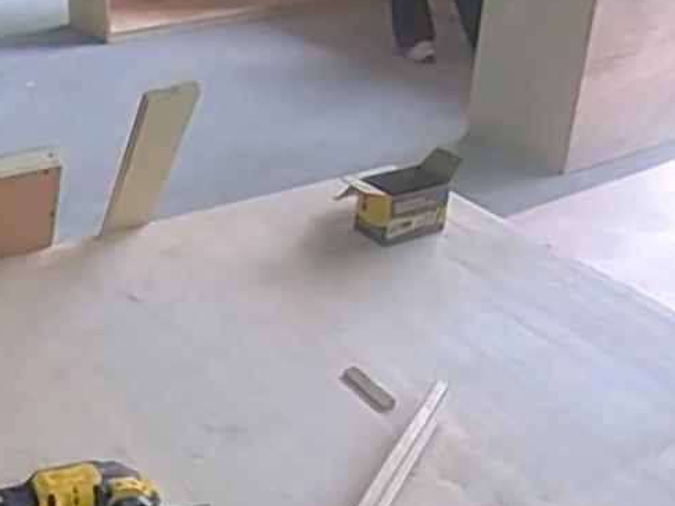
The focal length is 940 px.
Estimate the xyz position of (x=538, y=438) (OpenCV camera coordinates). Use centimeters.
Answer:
(22.3, 21.4, 115.3)

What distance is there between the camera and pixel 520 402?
121.8cm

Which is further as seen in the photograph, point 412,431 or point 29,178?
point 29,178

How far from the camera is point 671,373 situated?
1.307m

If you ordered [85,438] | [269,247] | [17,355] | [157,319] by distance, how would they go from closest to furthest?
[85,438], [17,355], [157,319], [269,247]

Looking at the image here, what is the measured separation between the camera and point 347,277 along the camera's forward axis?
145.7 cm

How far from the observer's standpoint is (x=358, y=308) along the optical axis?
4.488ft

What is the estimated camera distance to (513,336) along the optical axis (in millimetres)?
1360

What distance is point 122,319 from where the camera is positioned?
1294 millimetres

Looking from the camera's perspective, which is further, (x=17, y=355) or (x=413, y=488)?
(x=17, y=355)

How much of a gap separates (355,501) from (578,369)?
433 mm

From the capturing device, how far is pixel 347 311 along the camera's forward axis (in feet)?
4.471

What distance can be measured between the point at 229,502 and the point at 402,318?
17.67 inches

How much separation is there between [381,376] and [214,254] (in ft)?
1.265

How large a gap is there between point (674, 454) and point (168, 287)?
0.687 m

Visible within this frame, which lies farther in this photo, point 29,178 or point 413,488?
point 29,178

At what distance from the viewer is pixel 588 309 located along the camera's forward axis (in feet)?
4.701

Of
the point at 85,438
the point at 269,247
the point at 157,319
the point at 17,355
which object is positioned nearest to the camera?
the point at 85,438

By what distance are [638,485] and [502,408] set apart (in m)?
0.173

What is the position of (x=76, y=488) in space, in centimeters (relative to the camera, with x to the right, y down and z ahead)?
(-26.0, 23.8, 91.8)

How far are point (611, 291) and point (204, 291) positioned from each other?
598mm

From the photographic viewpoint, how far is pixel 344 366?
4.092 ft

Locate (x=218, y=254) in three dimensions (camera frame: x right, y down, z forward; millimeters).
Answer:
(-190, 3, 1484)
